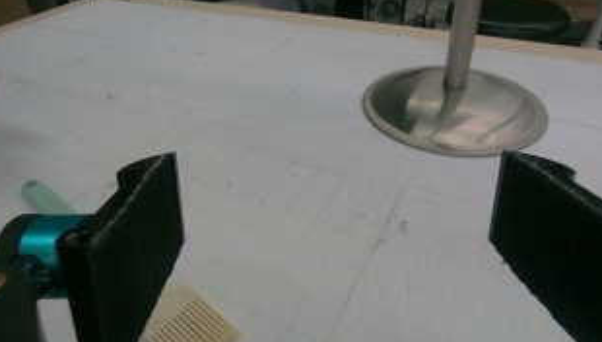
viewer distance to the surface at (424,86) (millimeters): 370
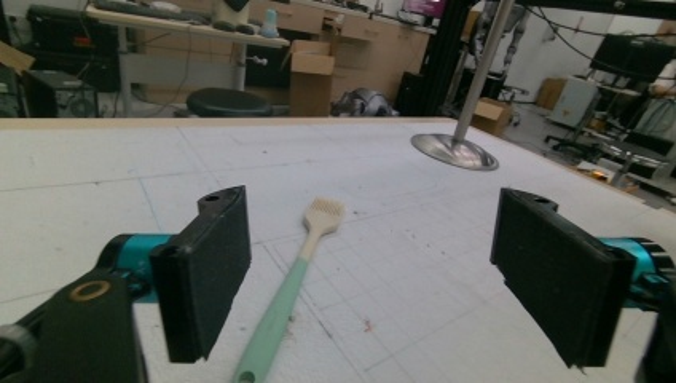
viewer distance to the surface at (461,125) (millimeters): 562
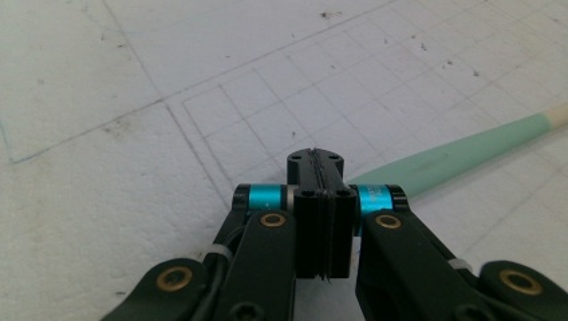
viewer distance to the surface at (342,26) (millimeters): 168
